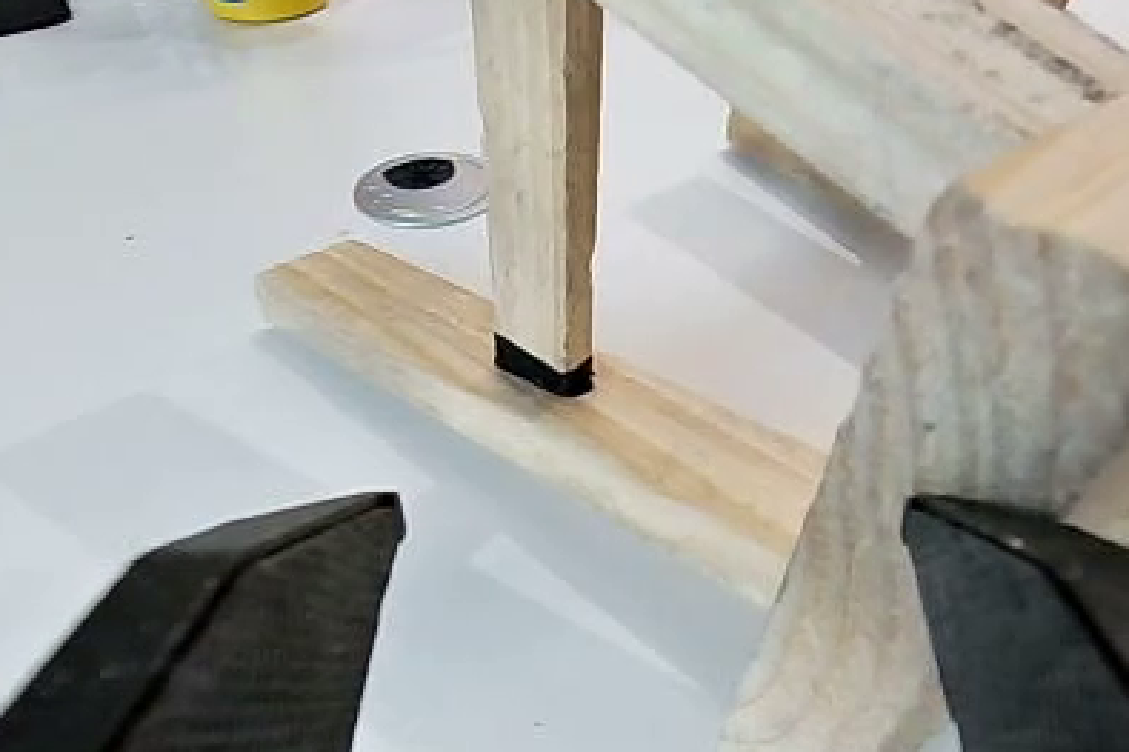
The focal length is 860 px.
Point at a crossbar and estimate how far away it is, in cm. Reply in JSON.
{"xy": [535, 141], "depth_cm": 17.7}
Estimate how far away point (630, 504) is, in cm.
21.4
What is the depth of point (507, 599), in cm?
21.1
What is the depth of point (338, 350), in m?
0.263
